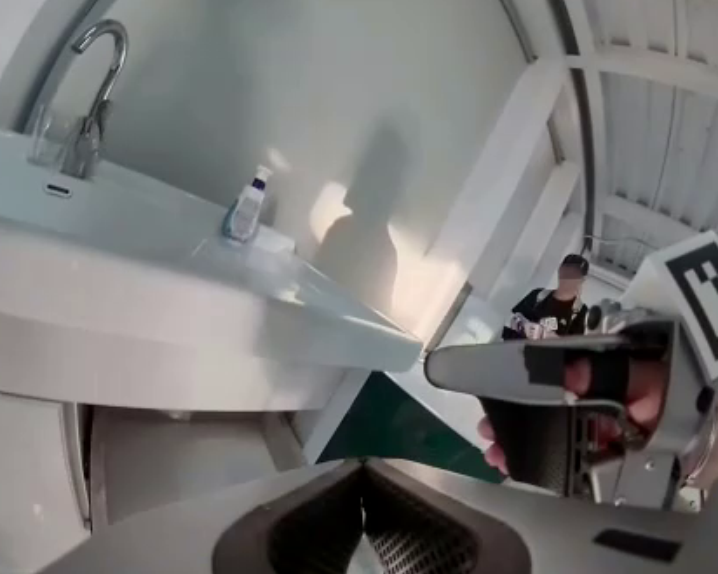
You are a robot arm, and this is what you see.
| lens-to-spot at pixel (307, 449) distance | 330 millimetres |
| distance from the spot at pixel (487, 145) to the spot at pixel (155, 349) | 1602 millimetres |
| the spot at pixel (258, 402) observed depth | 253 millimetres |
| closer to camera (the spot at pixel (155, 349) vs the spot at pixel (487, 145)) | the spot at pixel (155, 349) |
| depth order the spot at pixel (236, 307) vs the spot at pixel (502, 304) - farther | the spot at pixel (502, 304) |
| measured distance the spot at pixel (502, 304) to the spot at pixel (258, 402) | 2041 millimetres |
